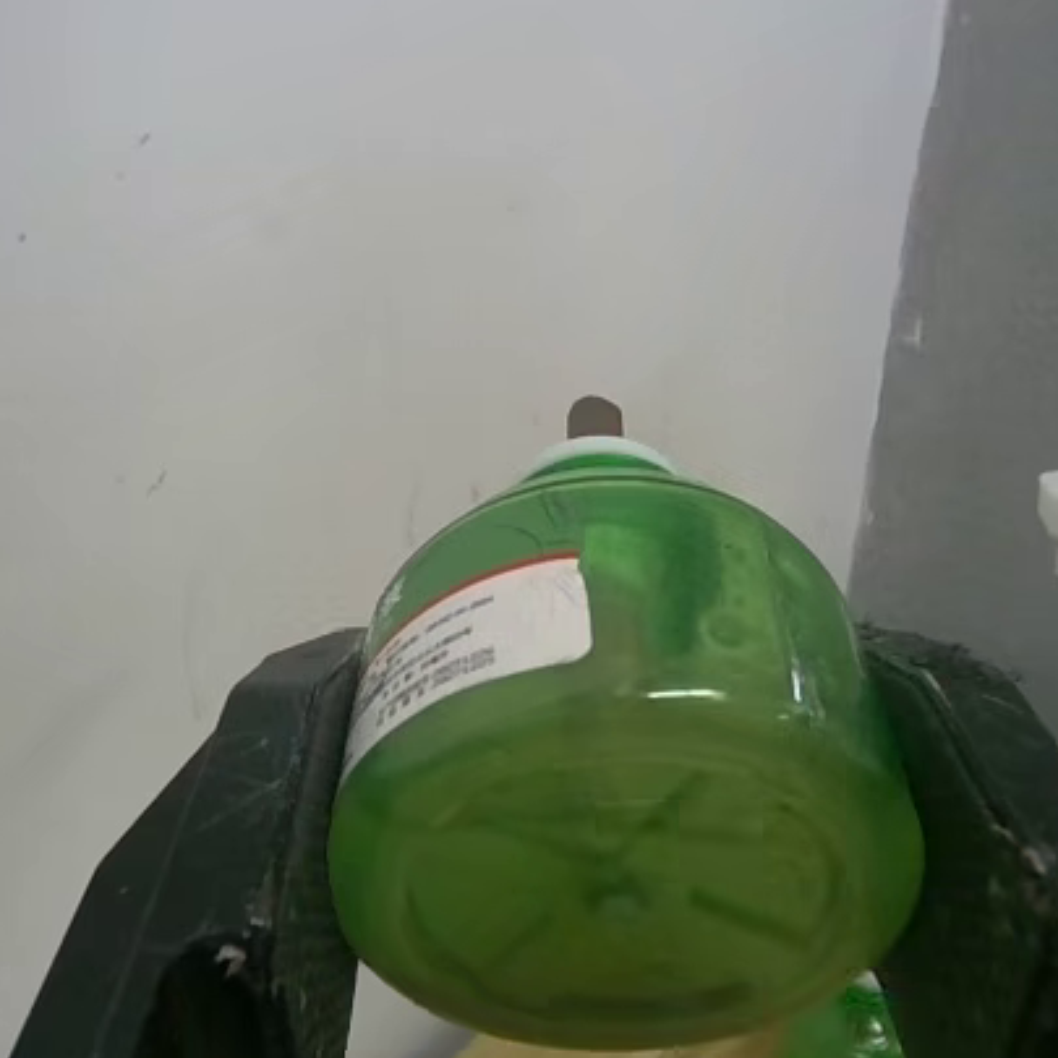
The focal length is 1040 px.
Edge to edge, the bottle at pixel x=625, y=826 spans two inches.
